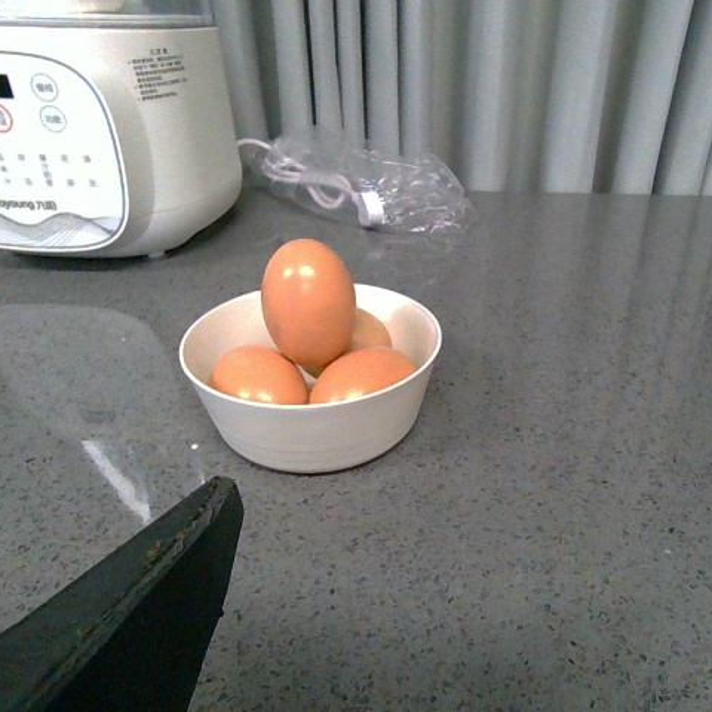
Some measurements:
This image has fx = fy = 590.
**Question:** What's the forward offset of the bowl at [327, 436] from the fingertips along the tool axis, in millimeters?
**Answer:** 115 mm

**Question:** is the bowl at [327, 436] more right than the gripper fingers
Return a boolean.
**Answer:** false

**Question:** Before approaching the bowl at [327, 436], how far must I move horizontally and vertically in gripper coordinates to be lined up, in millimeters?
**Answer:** 47 mm to the left and 75 mm down

